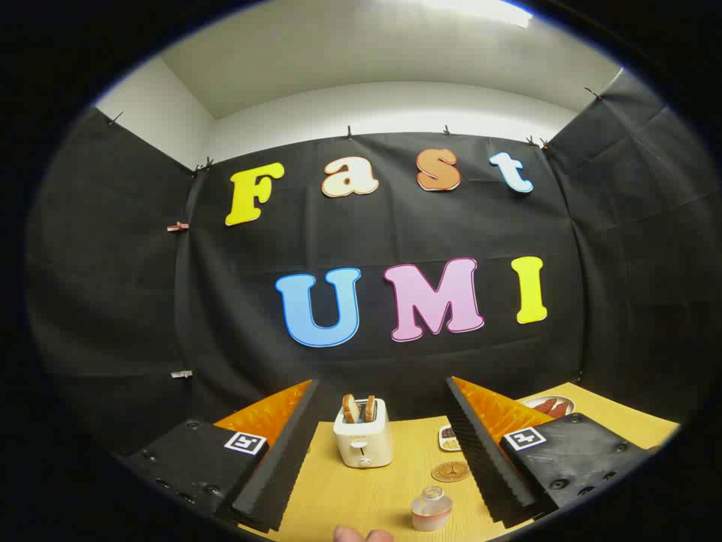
For this image, determine the depth of the surface at column 394, row 110. Answer: 1182 mm.
What depth does the camera see the surface at column 291, row 226 at? Answer: 922 mm.
Quick one: depth of the surface at column 284, row 120? Answer: 1170 mm.
distance the surface at column 179, row 216 and the surface at column 394, row 110 Answer: 1353 mm.
What's the depth of the surface at column 179, row 216 in this frame? Answer: 911 mm.
closer to camera: the surface at column 454, row 164 or the surface at column 508, row 318? Answer: The surface at column 508, row 318.
How far is the surface at column 437, row 242 from where the picture was taken? Answer: 899 mm.
What's the length of the vector from the surface at column 508, row 318 to the surface at column 284, row 120? Answer: 1671 mm.
